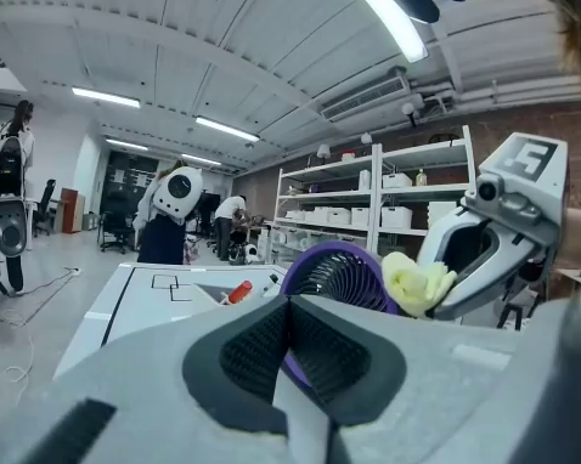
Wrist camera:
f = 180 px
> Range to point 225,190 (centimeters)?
558.9 cm
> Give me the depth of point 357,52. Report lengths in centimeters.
141.4 cm
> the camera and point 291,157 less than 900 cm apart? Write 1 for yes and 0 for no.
1
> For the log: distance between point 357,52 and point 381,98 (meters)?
0.644 m
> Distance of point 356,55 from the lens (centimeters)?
145.2 cm
